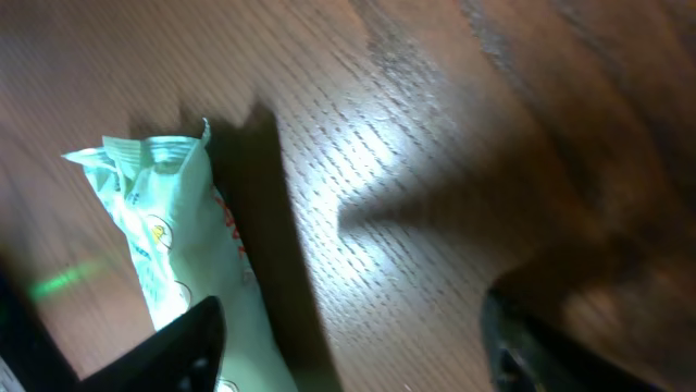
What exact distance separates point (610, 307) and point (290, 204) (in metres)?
0.093

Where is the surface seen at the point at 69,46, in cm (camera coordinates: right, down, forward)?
(-12.4, -6.6, 15.7)

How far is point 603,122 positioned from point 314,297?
0.101 metres

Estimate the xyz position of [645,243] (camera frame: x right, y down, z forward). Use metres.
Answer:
(0.065, 0.011, 0.076)

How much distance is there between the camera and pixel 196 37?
0.391 feet

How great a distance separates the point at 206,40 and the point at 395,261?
0.095 m

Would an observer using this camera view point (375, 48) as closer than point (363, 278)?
Yes

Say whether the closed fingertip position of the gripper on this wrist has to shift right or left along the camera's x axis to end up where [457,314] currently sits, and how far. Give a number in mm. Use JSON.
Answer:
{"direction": "right", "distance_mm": 33}

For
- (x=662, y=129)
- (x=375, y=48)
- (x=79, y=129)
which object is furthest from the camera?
(x=79, y=129)

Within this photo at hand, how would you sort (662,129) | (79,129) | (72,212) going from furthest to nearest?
(72,212), (79,129), (662,129)

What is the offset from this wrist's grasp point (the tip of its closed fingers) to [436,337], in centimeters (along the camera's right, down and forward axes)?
(2.9, 0.9, 1.4)

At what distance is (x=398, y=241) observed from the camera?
105mm

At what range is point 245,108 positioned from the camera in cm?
11.8

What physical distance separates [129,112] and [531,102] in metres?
0.152

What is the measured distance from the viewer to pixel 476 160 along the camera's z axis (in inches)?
3.44

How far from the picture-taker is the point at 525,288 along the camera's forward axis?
0.091 m

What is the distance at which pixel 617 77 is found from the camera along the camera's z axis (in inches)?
2.73

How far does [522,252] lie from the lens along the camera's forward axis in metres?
0.089

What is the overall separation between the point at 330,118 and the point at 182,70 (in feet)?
0.209

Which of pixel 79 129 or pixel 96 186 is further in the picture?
pixel 79 129

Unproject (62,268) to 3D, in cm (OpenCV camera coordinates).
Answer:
(-19.7, 5.2, 24.4)

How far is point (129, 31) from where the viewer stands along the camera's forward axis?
13.4cm

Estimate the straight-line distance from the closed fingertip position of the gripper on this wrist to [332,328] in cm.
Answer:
3.8

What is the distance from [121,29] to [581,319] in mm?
181

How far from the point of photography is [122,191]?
116 millimetres

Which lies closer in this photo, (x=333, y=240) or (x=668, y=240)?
(x=668, y=240)

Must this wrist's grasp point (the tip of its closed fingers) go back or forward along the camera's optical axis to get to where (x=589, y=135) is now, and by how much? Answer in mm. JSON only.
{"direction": "back", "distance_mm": 20}
